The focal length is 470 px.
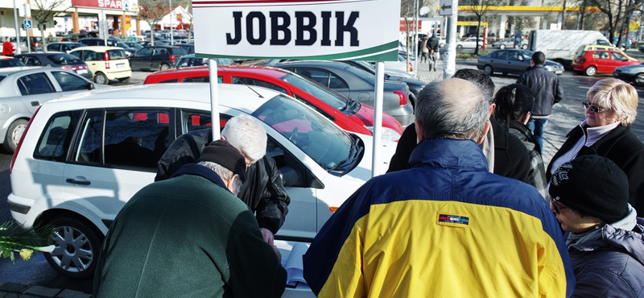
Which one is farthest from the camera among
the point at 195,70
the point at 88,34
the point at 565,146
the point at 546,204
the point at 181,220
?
the point at 88,34

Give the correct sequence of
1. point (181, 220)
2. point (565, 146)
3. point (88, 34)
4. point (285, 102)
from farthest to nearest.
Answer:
point (88, 34)
point (285, 102)
point (565, 146)
point (181, 220)

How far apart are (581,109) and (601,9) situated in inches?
933

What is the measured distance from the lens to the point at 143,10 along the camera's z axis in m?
48.9

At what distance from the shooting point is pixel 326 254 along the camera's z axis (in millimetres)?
1634

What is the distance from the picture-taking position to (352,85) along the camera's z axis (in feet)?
30.1

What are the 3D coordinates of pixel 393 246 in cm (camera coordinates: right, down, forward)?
(22, 30, 144)

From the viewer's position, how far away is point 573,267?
1877mm

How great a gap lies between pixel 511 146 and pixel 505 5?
66.7m

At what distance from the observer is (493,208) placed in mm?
1406

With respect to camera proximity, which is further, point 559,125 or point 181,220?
point 559,125

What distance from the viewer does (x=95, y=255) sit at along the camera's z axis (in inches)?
160

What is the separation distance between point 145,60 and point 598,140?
23947 millimetres

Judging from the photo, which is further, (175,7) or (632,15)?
(175,7)

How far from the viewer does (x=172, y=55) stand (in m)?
23.8

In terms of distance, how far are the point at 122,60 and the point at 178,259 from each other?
19.0 m

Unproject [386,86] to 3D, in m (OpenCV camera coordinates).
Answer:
(1.27, -1.22, 9.23)

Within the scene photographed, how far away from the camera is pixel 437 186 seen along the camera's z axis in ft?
4.77

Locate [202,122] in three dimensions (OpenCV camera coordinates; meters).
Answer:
(-1.00, -0.22, 3.95)

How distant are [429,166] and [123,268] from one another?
3.85ft

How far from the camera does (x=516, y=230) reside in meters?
1.40

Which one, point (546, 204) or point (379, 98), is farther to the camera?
point (379, 98)

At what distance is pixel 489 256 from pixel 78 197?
11.5 ft
